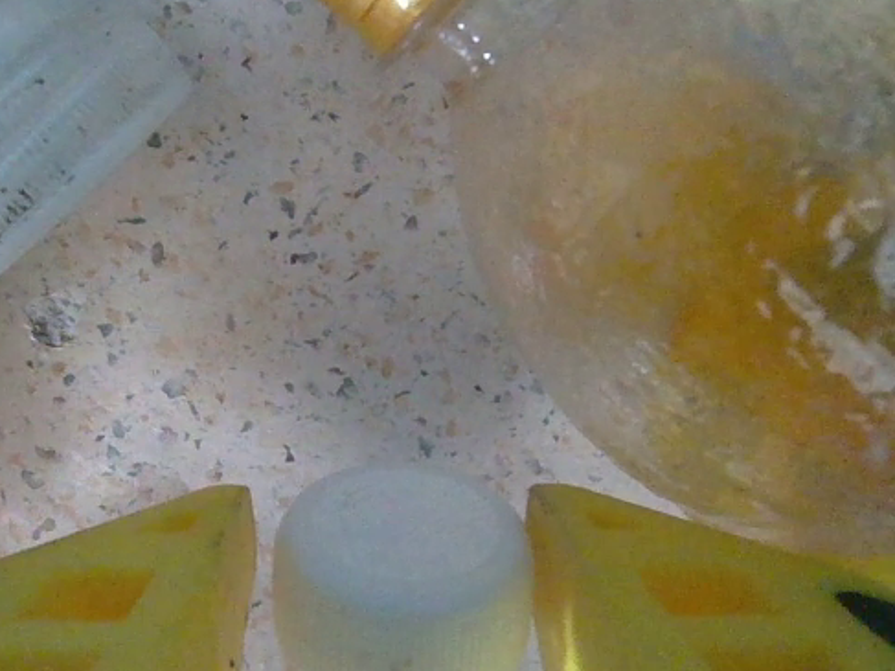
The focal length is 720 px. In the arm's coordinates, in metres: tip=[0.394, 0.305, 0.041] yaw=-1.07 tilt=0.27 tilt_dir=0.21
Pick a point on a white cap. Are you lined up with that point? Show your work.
White cap: pixel (399, 585)
Going straight down, the gripper lands at: (390, 519)
Offset right in the picture ≈ 0.000 m
Offset up in the picture ≈ 0.001 m
Picture right, in the arm's axes = (cos(yaw), sin(yaw)) = (cos(-1.07), sin(-1.07)) = (0.480, -0.877)
Picture up, in the arm's axes = (-sin(yaw), cos(yaw)) = (0.877, 0.480)
Move = offset right · picture right + offset up · picture up = 0.000 · (0.480, -0.877) + 0.001 · (0.877, 0.480) = (0.001, 0.000) m
Goal = tip + move = (0.394, 0.305) + (0.001, 0.000) = (0.395, 0.305) m
Distance to move = √(0.001² + 0.000²) = 0.001 m
Lined up (within 0.02 m)? 0.001 < 0.02, so yes
